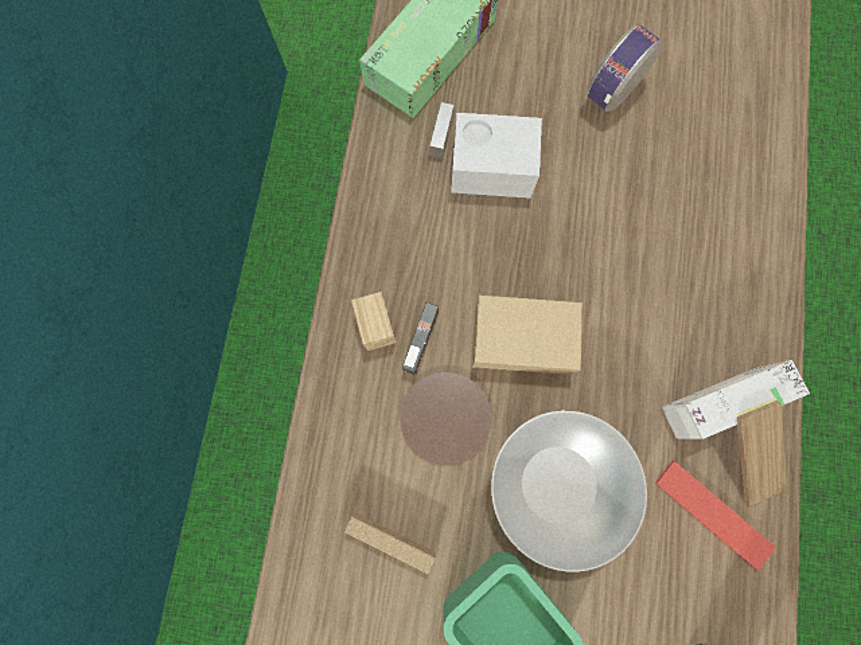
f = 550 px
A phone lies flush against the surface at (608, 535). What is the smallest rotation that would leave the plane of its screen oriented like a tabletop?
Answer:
49 degrees
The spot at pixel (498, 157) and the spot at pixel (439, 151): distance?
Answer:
78 mm
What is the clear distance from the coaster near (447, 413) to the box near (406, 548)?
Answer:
76 mm
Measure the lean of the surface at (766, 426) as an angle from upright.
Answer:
55 degrees
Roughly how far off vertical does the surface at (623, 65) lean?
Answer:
56 degrees
